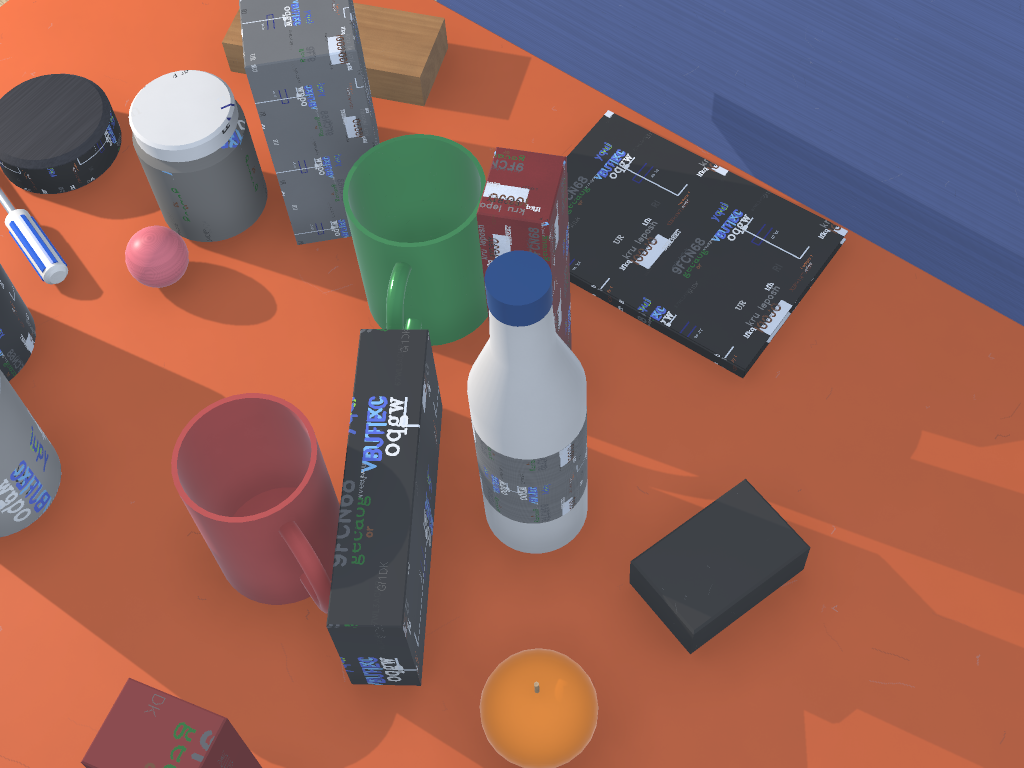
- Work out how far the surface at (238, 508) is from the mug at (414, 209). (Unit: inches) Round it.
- Approximately 9 in.
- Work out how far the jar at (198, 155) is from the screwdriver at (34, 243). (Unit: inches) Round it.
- Approximately 6 in.
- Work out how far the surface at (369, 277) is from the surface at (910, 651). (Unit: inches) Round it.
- Approximately 15 in.
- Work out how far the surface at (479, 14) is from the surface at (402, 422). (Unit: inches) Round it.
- Approximately 34 in.
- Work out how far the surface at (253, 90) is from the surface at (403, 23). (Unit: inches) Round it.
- Approximately 9 in.
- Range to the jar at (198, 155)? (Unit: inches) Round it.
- Approximately 34 in.
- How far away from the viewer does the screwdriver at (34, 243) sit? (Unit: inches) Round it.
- Approximately 36 in.
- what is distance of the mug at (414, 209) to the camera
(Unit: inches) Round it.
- Approximately 35 in.
